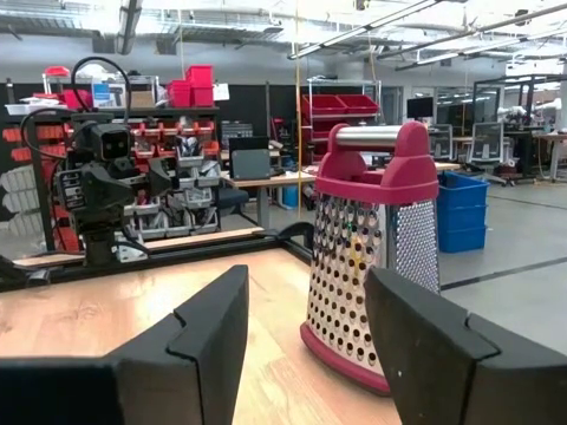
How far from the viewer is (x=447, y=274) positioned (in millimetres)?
2781

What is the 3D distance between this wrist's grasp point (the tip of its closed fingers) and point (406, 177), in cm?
25.2

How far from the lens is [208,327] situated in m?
0.067

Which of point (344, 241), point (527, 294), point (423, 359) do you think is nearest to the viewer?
point (423, 359)

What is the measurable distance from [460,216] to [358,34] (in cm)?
320.0

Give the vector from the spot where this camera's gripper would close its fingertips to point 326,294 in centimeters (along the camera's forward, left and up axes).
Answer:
(29.6, -3.9, -6.8)

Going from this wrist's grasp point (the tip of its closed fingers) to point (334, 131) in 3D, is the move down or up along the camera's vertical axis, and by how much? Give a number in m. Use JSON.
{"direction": "up", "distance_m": 0.106}

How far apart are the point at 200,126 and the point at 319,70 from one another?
3.797 metres

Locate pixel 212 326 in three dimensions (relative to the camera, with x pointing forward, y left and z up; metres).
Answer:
(0.068, 0.013, -0.020)

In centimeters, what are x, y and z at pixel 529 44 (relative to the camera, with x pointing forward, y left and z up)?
(560.7, -355.5, 243.5)

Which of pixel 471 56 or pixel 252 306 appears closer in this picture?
pixel 252 306

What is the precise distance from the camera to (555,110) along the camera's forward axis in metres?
5.584

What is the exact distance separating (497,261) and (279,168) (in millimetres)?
1840

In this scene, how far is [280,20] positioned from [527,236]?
3.698 m

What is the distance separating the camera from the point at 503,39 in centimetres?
555.1

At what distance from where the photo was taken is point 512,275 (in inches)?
106.41

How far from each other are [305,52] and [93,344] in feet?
17.861

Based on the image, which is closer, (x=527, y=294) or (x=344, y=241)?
(x=344, y=241)

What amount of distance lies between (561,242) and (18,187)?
421.0 centimetres

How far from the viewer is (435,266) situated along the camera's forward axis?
1.203 feet

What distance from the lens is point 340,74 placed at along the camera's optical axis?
5.609 meters

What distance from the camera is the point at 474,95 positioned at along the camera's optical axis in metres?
5.663

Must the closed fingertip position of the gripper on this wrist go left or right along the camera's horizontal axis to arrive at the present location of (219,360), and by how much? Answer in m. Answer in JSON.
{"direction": "left", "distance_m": 0.018}

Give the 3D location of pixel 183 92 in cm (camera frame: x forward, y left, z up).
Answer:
(219.7, 58.3, 69.8)

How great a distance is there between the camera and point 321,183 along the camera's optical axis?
39.7 centimetres

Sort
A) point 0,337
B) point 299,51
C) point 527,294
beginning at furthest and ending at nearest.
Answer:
point 299,51
point 527,294
point 0,337

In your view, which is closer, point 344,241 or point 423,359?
point 423,359
